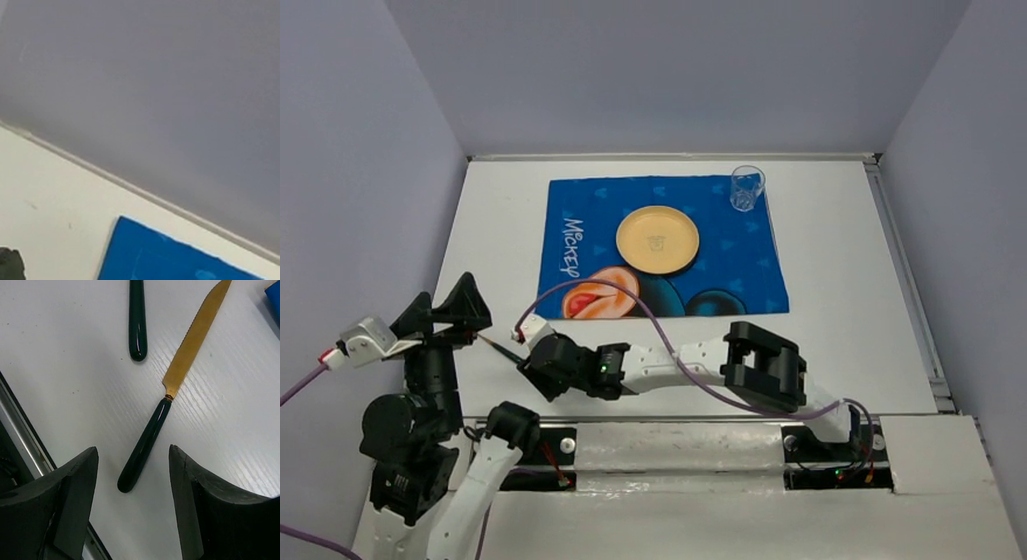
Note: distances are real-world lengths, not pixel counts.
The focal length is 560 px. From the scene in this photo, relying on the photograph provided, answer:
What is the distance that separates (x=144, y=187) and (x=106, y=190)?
0.250 ft

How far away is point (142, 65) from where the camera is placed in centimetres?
79.4

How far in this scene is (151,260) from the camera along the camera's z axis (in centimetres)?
72.7

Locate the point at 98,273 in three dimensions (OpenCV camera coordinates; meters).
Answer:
(-0.049, 0.161, 0.671)

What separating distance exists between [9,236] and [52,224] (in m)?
0.063

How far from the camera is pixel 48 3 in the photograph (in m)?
0.785

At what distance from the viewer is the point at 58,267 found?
25.74 inches

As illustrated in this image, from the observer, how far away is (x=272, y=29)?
0.739m

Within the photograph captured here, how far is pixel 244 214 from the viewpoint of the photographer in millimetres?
865

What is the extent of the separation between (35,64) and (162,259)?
329mm

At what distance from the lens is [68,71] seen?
2.694 feet

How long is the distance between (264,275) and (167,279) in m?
0.186

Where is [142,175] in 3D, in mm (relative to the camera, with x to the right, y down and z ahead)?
(6, 56, 869)

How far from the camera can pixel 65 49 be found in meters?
0.808

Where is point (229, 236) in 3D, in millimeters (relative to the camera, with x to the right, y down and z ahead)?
(140, 151, 862)

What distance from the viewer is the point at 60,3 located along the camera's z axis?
0.781 m
